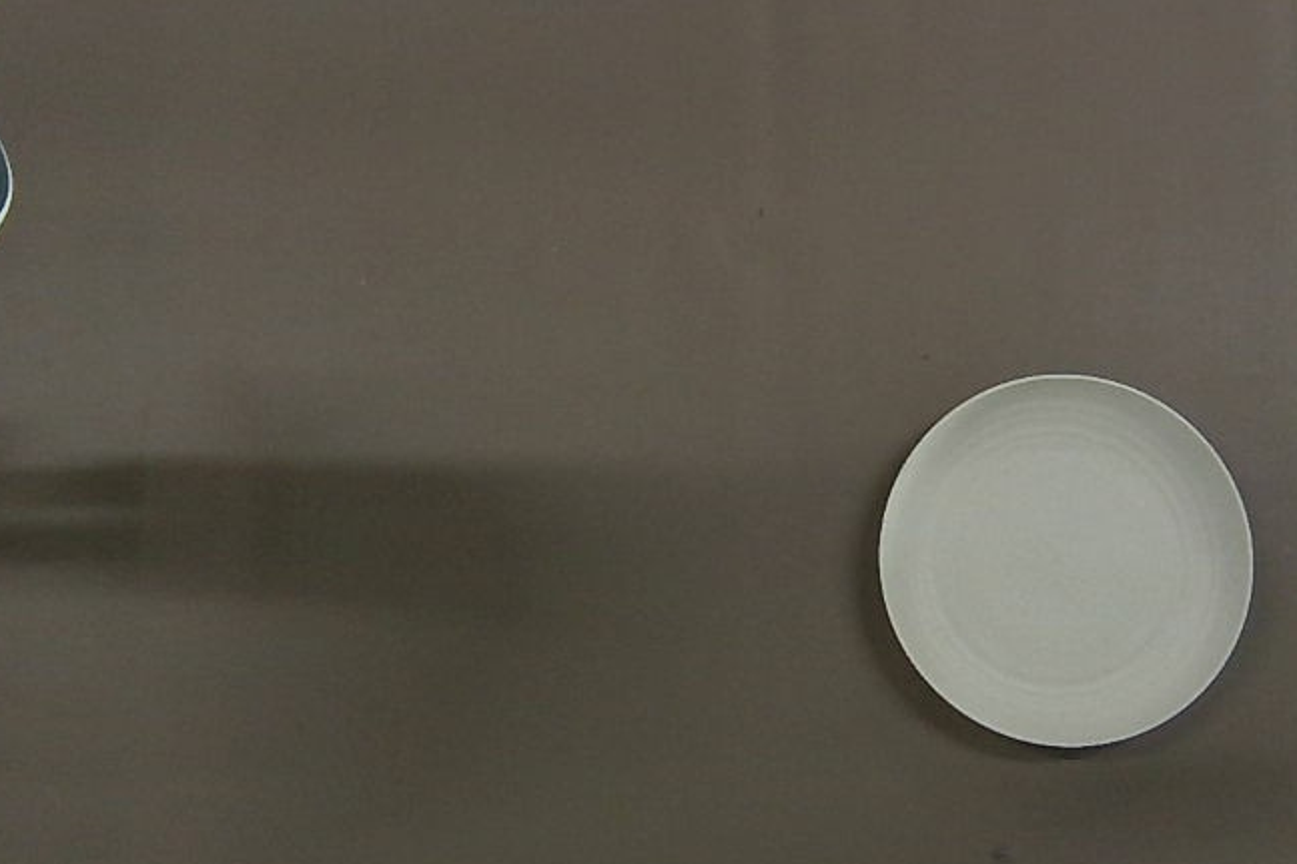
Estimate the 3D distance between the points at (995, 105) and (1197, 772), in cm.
44.0
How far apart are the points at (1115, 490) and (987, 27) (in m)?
0.312
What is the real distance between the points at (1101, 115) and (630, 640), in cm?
45.3
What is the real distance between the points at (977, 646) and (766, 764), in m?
0.148
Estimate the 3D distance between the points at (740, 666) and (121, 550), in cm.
39.0
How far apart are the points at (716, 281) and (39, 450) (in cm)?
43.5
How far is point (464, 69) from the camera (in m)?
0.891
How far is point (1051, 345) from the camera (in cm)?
87.3
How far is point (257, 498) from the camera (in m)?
0.856
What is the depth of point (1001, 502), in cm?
85.1
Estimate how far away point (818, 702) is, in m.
0.842
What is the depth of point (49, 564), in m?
0.849
